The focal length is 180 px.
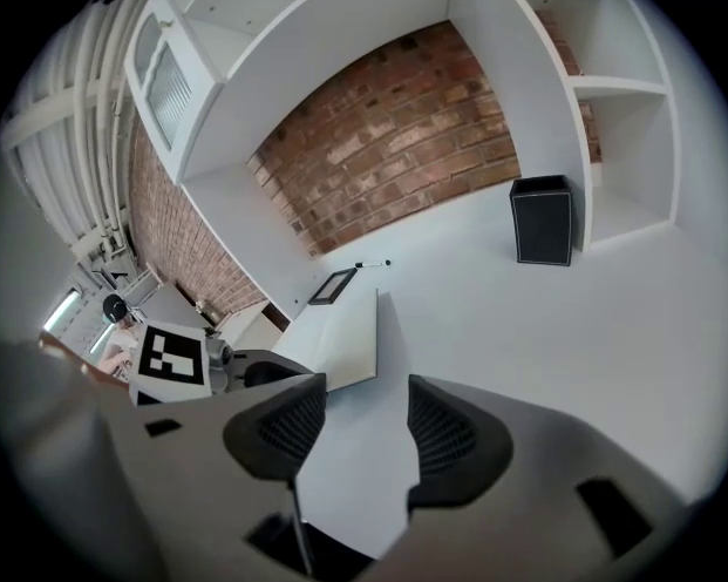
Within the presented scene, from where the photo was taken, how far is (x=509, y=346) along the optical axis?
169mm

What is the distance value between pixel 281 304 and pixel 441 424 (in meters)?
0.53

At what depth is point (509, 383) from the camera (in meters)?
0.14

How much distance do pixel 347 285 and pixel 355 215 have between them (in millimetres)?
251

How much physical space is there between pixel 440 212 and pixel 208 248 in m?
1.34

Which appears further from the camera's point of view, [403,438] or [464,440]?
[403,438]

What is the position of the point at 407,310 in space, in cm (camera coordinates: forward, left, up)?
(31.3, -7.8, -3.5)

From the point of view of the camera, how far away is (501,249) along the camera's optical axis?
292 mm

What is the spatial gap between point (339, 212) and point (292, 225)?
0.23m

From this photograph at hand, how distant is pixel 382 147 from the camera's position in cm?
41.5

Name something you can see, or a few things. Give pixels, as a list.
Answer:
- notebook (327, 343)

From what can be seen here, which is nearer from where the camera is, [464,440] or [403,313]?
[464,440]

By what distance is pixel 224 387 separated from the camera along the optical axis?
134mm

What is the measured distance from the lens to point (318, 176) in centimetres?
51.8

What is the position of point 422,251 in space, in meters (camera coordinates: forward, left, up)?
(0.444, -0.153, 0.103)

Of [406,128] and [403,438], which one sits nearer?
[403,438]

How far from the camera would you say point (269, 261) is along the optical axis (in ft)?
1.63

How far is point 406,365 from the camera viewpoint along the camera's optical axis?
0.752 ft
